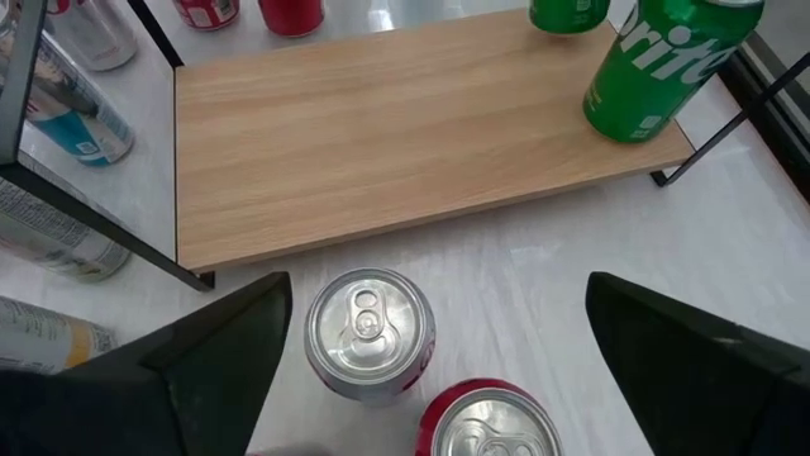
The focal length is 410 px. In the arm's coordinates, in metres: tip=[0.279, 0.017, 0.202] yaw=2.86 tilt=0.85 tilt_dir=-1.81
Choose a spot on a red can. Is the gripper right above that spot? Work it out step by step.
Red can: pixel (367, 335)
Going straight down, the gripper lands at: (430, 360)
Gap right in the picture ≈ -0.028 m
Gap up in the picture ≈ 0.008 m
Picture right, in the arm's axes = (cos(yaw), sin(yaw)) = (cos(2.86), sin(2.86)) = (-0.961, 0.278)
Picture up, in the arm's axes = (-sin(yaw), cos(yaw)) = (-0.278, -0.961)
Move = gap right × picture right + gap up × picture up = -0.028 × (-0.961, 0.278) + 0.008 × (-0.278, -0.961) = (0.025, -0.015) m
Target = tip + move = (0.279, 0.017) + (0.025, -0.015) = (0.304, 0.002) m
Distance to move = √(0.025² + (-0.015)²) = 0.029 m
Lined up (within 0.02 m)? 0.029 ≥ 0.02, so no
